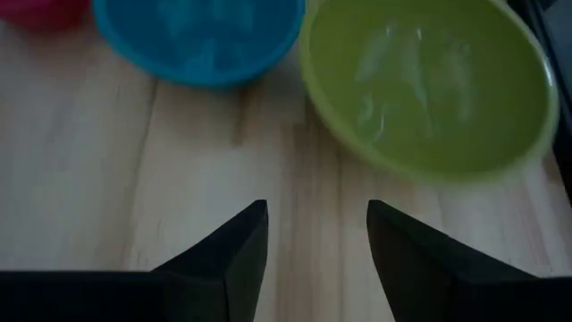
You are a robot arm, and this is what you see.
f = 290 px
Query: Determine whether the green bowl located at (429, 88) is located at a distance greater than 140 mm from the camera.
Options: Yes | No
Result: Yes
Query: From the camera, how far is point (217, 98)?
Options: 177 mm | 267 mm | 78 mm | 118 mm
Result: 267 mm
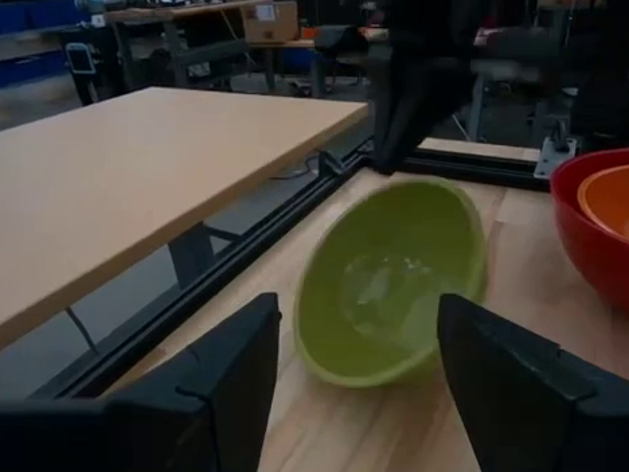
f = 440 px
Query: Determine whether the olive green bowl located at (386, 283) is located at a distance greater than 900 mm from the camera.
Options: No | Yes
Result: No
Query: From the camera, how far is point (98, 63)?
Options: 1937 mm | 3567 mm
Result: 3567 mm
